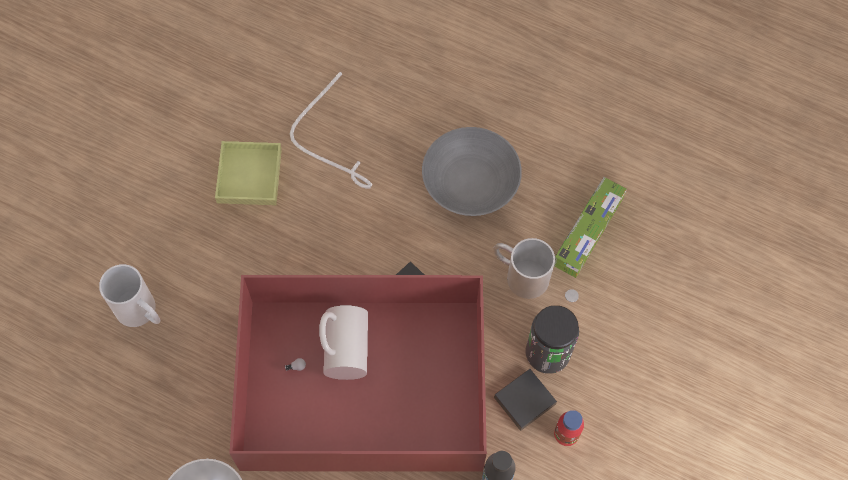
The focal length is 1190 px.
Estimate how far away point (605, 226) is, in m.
2.125
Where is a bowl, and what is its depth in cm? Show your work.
Position in the image: (471, 171)
Endpoints: (422, 171), (521, 171)
Size in pixels = 521 - 422 = 99 px
Real size ~ 17.8 cm
Distance = focal length * real size / size in pixels = 1190 * 17.8 / 99 = 214.0 cm
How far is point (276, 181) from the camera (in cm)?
215.5
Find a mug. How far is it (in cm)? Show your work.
Position in the image: (122, 290)
Endpoints: (111, 267), (142, 324)
Size in pixels = sqrt((142 - 111)**2 + (324 - 267)**2) = 65 px
Real size ~ 11.5 cm
Distance = focal length * real size / size in pixels = 1190 * 11.5 / 65 = 210.5 cm
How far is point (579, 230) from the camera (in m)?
2.101
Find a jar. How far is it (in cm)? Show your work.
Position in the image: (552, 339)
Endpoints: (529, 333), (574, 345)
Size in pixels = sqrt((574 - 529)**2 + (345 - 333)**2) = 47 px
Real size ~ 7.6 cm
Distance = focal length * real size / size in pixels = 1190 * 7.6 / 47 = 192.4 cm
